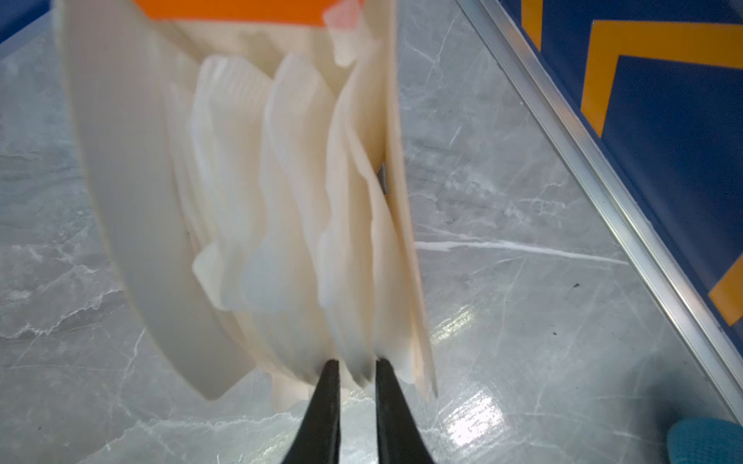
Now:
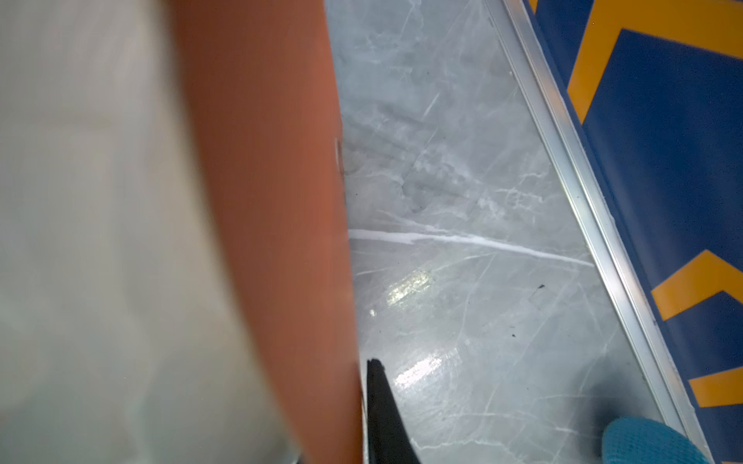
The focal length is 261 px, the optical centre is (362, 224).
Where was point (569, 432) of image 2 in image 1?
[630, 436]
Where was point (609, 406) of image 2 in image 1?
[672, 410]
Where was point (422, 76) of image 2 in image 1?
[445, 114]
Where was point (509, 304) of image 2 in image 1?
[546, 303]
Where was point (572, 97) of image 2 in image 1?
[587, 115]
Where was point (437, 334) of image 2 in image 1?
[479, 332]
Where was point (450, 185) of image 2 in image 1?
[478, 199]
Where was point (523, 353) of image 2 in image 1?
[567, 352]
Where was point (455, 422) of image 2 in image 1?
[505, 421]
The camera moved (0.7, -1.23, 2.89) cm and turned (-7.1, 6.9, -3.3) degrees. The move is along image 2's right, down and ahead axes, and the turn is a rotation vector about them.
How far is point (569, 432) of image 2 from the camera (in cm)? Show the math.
In image 1: (630, 436)
Lens distortion: small, but non-square pixels can throw off triangulation
Depth by eye ~ 16.0 cm
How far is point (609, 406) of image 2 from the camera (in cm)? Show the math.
In image 1: (672, 410)
Lens distortion: small, but non-square pixels can throw off triangulation
Depth by eye ~ 16.2 cm
